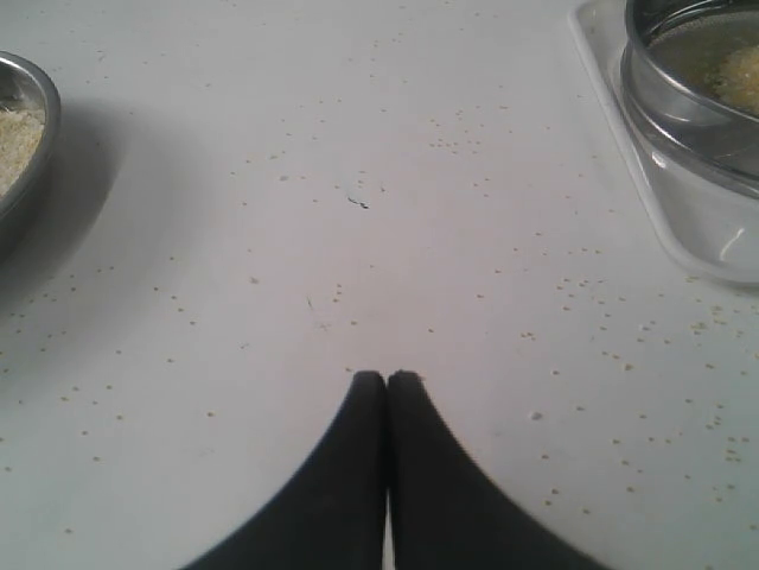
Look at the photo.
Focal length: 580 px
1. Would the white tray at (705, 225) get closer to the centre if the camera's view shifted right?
Yes
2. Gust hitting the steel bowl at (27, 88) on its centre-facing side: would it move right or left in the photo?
Left
